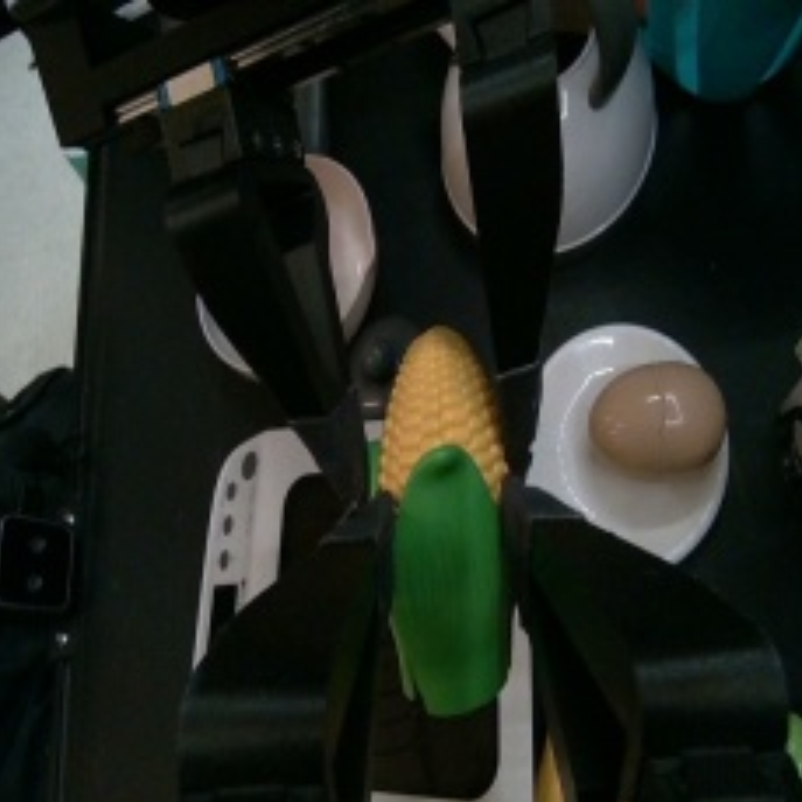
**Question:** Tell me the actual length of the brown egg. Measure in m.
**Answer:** 0.055 meters

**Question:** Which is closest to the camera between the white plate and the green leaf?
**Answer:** The green leaf

